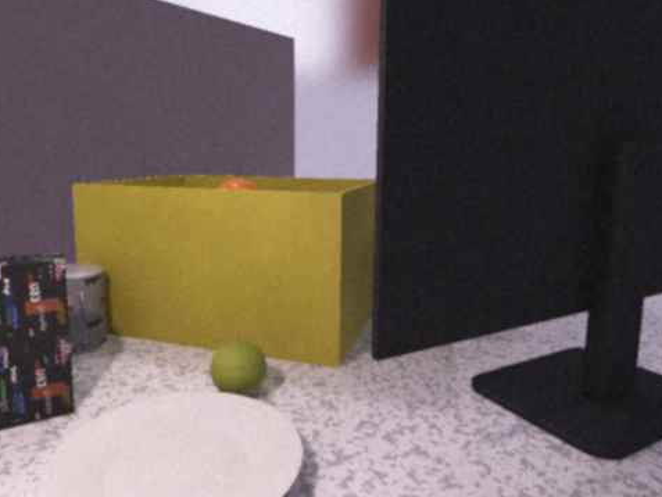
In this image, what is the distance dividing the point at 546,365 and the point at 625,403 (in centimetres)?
9.8

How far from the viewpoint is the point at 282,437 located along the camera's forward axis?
0.451 metres

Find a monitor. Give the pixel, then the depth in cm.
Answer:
(537, 156), 46.4 cm

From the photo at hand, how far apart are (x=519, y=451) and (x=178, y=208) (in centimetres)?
47.8

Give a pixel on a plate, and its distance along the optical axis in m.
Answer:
(171,471), 0.419 m

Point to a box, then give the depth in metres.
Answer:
(15, 340), 0.465 metres

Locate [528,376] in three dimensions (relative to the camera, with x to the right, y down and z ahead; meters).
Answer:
(0.228, 0.148, 0.603)

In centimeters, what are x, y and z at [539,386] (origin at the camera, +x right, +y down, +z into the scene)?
(23.1, 15.3, 58.0)

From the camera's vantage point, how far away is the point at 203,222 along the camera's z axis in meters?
0.644

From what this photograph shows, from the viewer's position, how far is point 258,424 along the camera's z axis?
0.477 metres

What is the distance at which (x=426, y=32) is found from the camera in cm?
37.5

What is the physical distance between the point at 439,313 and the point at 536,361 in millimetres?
282

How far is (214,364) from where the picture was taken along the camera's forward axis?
53.8 centimetres

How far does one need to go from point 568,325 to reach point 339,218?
448 mm

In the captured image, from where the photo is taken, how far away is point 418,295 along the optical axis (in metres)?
0.417

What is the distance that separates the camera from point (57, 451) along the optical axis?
1.345ft

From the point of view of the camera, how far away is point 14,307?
18.07 inches
